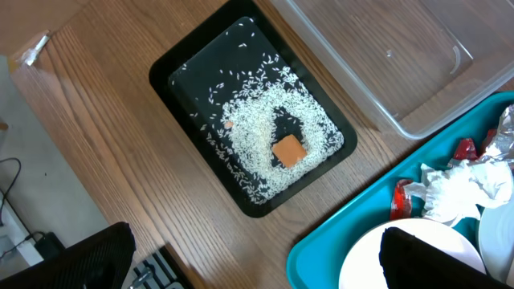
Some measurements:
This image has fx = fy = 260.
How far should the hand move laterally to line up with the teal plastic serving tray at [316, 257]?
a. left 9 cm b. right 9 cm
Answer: b
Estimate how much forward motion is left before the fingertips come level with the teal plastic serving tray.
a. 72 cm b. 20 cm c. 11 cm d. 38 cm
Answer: b
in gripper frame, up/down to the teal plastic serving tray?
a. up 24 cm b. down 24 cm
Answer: b
